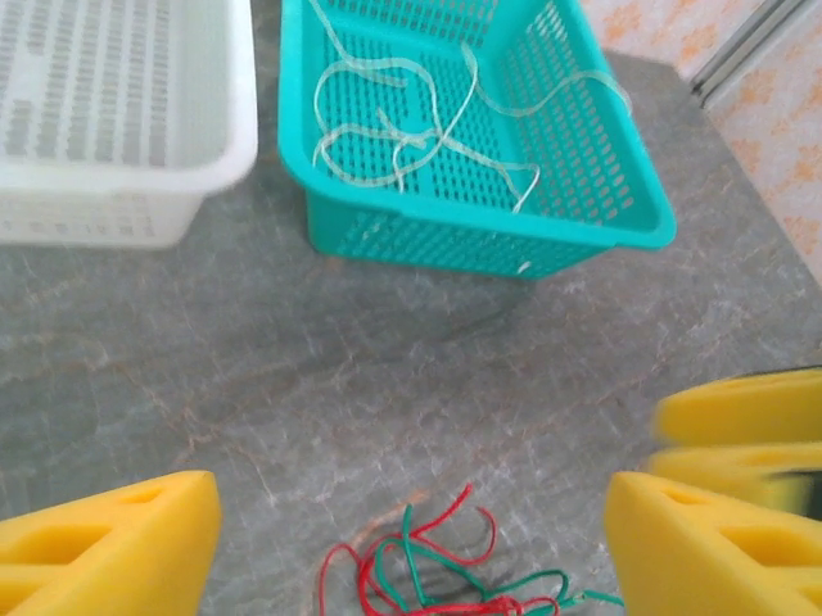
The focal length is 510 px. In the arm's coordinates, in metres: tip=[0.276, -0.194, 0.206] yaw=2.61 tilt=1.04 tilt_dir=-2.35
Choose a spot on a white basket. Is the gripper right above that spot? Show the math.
White basket: pixel (130, 95)
Spot straight below the gripper: (267, 567)
Error right in the picture ~ -0.137 m
Error up in the picture ~ 0.299 m
Picture right, in the arm's axes = (cos(yaw), sin(yaw)) = (cos(2.61), sin(2.61)) = (-0.862, 0.507)
Picture up, in the arm's axes = (-sin(yaw), cos(yaw)) = (-0.507, -0.862)
Move = error right * picture right + error up * picture up = -0.137 * (-0.862, 0.507) + 0.299 * (-0.507, -0.862) = (-0.033, -0.327) m
Goal = tip + move = (0.276, -0.194) + (-0.033, -0.327) = (0.243, -0.521) m
Distance to move = sqrt((-0.033)**2 + (-0.327)**2) = 0.329 m
Lined up (within 0.02 m)? 0.329 >= 0.02, so no
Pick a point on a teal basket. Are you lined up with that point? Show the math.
Teal basket: pixel (597, 202)
Spot straight below the gripper: (267, 567)
Error right in the picture ~ 0.205 m
Error up in the picture ~ 0.247 m
Picture right, in the arm's axes = (cos(yaw), sin(yaw)) = (cos(2.61), sin(2.61)) = (-0.862, 0.507)
Picture up, in the arm's axes = (-sin(yaw), cos(yaw)) = (-0.507, -0.862)
Move = error right * picture right + error up * picture up = 0.205 * (-0.862, 0.507) + 0.247 * (-0.507, -0.862) = (-0.302, -0.109) m
Goal = tip + move = (0.276, -0.194) + (-0.302, -0.109) = (-0.026, -0.303) m
Distance to move = sqrt((-0.302)**2 + (-0.109)**2) = 0.321 m
Lined up (within 0.02 m)? 0.321 >= 0.02, so no
